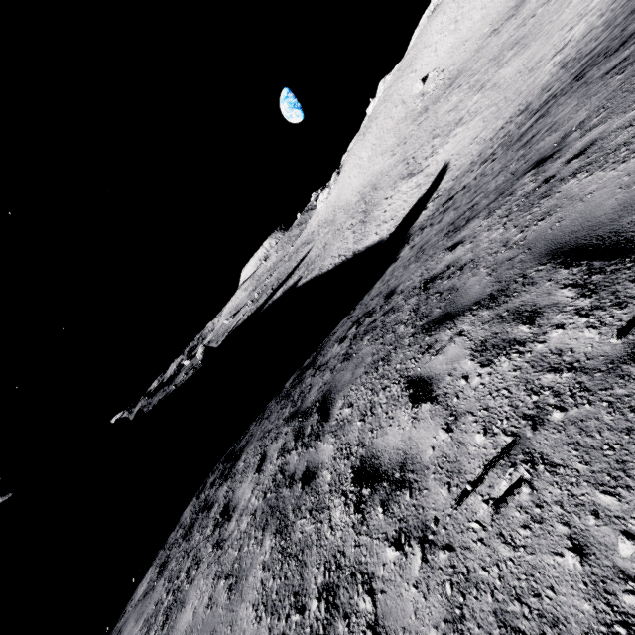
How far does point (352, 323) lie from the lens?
34.3ft

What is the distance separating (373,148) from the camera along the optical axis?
66.3 metres

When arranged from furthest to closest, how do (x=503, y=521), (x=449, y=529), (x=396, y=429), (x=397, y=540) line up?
(x=396, y=429) > (x=397, y=540) > (x=449, y=529) > (x=503, y=521)

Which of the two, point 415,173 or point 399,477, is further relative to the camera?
point 415,173

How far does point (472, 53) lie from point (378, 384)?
6028 cm

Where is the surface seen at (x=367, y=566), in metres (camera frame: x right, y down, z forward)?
(0.38, 1.89, 2.41)

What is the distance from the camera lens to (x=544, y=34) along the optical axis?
23938mm

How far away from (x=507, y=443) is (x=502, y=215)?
4.47m

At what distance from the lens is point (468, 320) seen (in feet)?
11.5

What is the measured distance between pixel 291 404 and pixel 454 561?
256 inches

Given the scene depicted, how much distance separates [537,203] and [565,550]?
4395mm

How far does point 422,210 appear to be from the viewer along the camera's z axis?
27.1m

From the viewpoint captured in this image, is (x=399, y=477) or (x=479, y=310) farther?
(x=479, y=310)

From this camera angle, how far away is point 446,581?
6.07 feet

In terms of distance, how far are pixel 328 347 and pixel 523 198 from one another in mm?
6875

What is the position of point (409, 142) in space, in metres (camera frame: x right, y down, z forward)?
(13.94, -26.60, 48.22)

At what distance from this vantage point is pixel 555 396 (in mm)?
2057

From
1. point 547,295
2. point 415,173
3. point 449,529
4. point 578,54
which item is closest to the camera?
point 449,529

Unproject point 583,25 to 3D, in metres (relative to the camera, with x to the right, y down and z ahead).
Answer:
(13.88, -15.23, 16.55)

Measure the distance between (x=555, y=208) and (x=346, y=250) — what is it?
4083 centimetres

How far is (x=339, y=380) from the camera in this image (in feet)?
19.6

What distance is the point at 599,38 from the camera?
36.4ft

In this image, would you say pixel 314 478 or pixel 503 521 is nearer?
pixel 503 521
